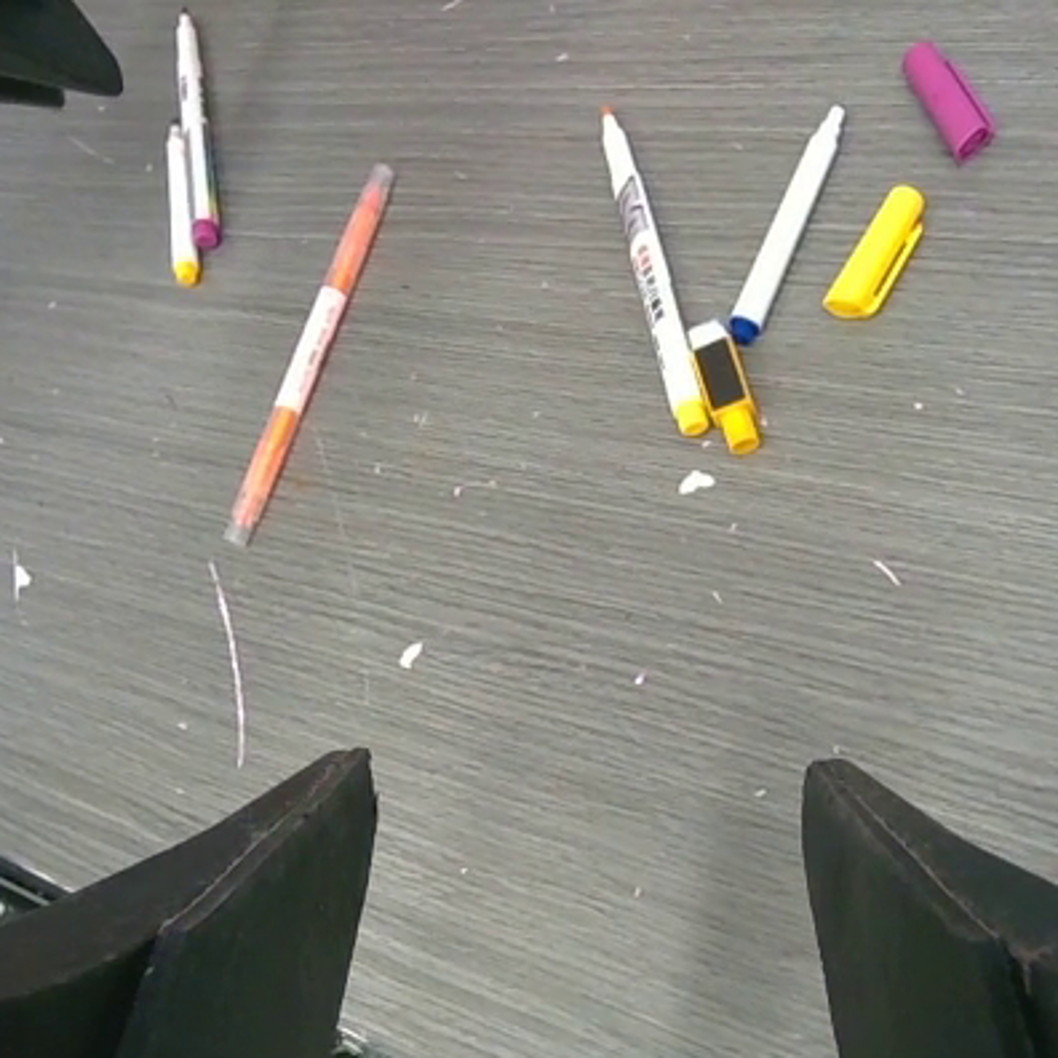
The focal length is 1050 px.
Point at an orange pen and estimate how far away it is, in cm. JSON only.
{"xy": [362, 228], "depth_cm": 39.2}
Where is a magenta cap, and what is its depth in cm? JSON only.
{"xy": [944, 92], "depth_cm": 31.3}
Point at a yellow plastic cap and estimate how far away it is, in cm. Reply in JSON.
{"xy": [695, 415], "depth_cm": 31.6}
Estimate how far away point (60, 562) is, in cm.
41.2
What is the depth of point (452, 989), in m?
0.307
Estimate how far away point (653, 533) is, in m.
0.321
